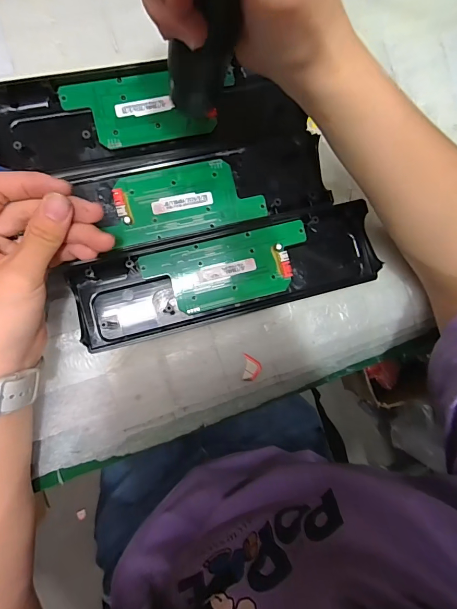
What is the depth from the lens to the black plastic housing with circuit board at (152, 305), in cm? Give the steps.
Opposite edges: (76, 309), (366, 236)
Physical size across the line of sight ≈ 24.6 cm
Apparent size = √((366 − 76)² + (309 − 236)²) = 299 px
Focal length ≈ 370 px
Depth = focal length × physical size ÷ apparent size = 370 × 24.6 ÷ 299 = 30.4 cm
